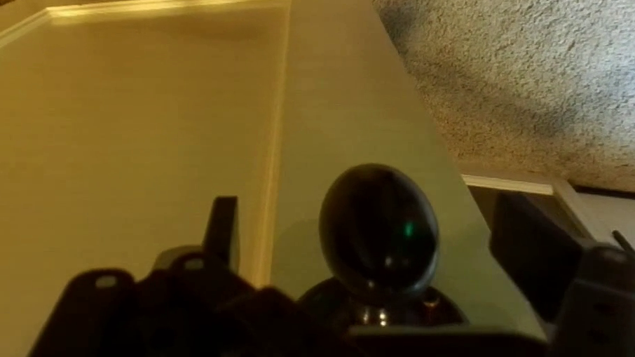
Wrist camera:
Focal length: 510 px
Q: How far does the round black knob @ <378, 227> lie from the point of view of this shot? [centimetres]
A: 15.1
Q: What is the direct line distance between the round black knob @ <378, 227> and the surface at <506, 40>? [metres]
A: 1.036
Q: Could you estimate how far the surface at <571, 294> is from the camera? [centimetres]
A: 10.2
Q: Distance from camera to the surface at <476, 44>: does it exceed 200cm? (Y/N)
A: N
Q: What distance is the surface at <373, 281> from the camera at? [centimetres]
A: 15.4
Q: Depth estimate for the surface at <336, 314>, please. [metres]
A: 0.175
